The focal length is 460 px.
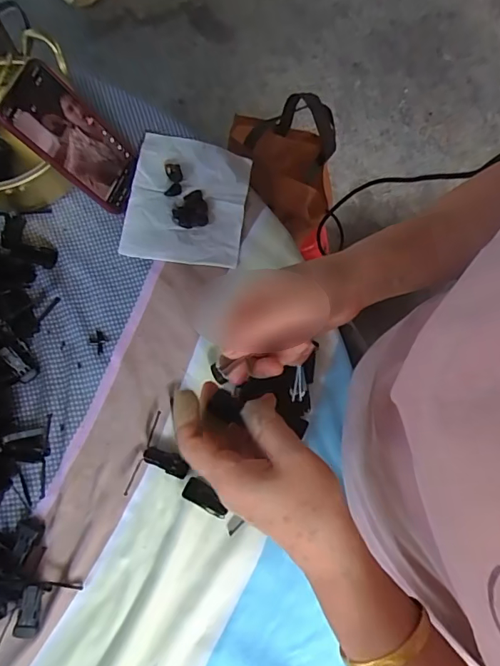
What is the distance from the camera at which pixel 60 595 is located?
435 mm

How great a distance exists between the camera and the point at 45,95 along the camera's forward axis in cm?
46.3

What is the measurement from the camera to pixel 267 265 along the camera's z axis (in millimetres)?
527

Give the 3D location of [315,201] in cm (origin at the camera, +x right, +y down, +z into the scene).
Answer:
(12.8, -25.7, 89.9)

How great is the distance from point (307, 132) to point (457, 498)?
81.3cm

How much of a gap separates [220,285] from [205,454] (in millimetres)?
280

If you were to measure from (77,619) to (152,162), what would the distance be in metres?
0.493

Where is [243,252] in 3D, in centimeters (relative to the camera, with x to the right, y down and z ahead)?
(-0.8, -9.3, 52.9)

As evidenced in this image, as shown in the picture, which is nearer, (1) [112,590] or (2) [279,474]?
(2) [279,474]

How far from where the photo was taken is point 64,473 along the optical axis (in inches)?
18.42

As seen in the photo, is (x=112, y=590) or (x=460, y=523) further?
(x=112, y=590)

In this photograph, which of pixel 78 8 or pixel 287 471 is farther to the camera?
pixel 78 8

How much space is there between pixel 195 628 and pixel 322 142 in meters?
0.762

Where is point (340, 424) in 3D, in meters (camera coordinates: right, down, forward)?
(0.093, 0.094, 0.477)

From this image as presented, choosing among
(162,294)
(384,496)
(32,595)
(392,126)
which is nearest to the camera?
(384,496)

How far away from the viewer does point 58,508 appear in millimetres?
457

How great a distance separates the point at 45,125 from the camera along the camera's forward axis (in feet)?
1.541

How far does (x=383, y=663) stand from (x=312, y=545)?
0.227ft

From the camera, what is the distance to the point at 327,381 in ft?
1.635

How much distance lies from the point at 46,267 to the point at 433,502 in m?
0.465

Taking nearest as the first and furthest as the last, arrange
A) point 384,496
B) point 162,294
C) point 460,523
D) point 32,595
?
point 460,523 → point 384,496 → point 32,595 → point 162,294

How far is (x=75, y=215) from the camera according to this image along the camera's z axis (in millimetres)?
551

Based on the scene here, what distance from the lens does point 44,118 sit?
46.7cm
